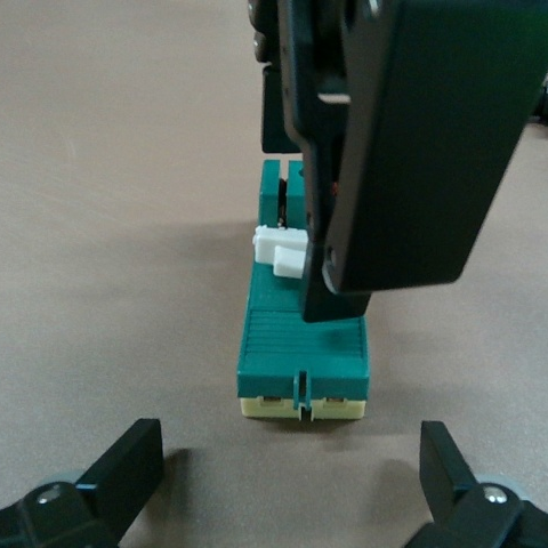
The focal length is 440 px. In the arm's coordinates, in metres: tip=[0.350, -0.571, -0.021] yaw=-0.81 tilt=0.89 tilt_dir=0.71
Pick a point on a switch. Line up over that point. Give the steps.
Switch: pixel (303, 343)
Where the gripper would land: (292, 446)
Error right in the image: about 0.003 m
Error up in the image: about 0.018 m
Image right, in the arm's axes = (cos(yaw), sin(yaw)) = (cos(-0.81), sin(-0.81)) = (0.689, -0.724)
Image up, in the arm's axes = (-sin(yaw), cos(yaw)) = (0.724, 0.689)
Move = error right * image right + error up * image up = 0.003 * (0.689, -0.724) + 0.018 * (0.724, 0.689) = (0.015, 0.010) m
Target = tip + move = (0.350, -0.571) + (0.015, 0.010) = (0.365, -0.561) m
Distance to move = sqrt(0.015^2 + 0.010^2) = 0.018 m
Lined up before moving (within 0.02 m)? 0.018 < 0.02, so yes
